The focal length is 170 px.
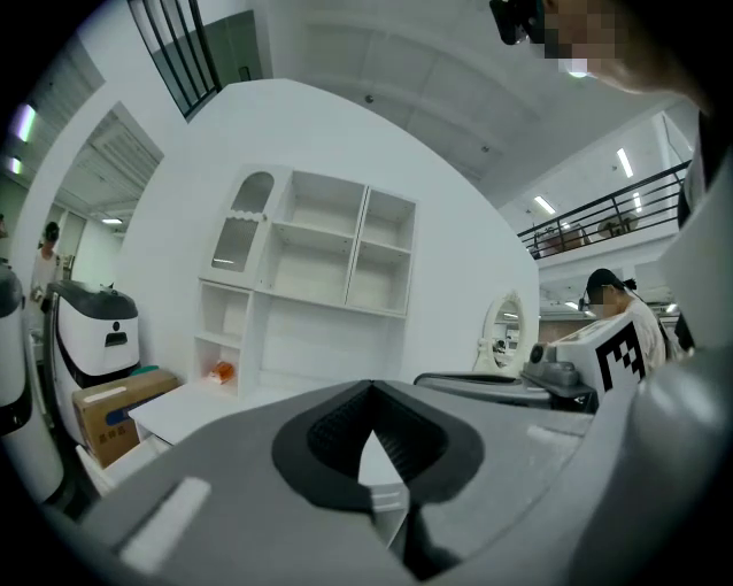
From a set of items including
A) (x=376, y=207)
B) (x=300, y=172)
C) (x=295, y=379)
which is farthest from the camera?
(x=376, y=207)

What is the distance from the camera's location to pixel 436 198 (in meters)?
1.18

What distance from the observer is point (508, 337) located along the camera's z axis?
1.24 meters

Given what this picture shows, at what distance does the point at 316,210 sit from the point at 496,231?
150.7 cm

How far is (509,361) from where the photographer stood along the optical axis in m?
1.19

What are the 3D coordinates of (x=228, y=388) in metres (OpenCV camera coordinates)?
(-0.658, 0.453, 0.633)

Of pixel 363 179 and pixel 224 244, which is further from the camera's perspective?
pixel 363 179

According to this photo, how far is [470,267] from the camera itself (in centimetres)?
117.5

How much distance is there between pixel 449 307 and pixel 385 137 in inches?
57.16

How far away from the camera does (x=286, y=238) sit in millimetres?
854

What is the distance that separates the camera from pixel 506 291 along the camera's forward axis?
1.23 meters

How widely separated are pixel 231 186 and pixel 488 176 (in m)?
6.20

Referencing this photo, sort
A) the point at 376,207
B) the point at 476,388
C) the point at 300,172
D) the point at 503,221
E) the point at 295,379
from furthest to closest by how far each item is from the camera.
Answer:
the point at 503,221
the point at 376,207
the point at 295,379
the point at 300,172
the point at 476,388

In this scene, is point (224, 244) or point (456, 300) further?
point (456, 300)

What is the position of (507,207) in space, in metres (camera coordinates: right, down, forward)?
(3.915, -2.414, 3.775)

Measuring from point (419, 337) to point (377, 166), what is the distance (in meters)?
1.23

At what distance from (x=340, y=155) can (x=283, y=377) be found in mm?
1479

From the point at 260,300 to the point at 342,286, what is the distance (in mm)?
429

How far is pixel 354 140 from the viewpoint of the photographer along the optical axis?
1092 millimetres

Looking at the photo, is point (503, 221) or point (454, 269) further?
point (503, 221)

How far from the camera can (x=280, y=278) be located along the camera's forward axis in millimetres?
896

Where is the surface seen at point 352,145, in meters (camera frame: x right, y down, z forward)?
(-0.111, -1.115, 1.081)

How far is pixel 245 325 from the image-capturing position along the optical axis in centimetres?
62.4
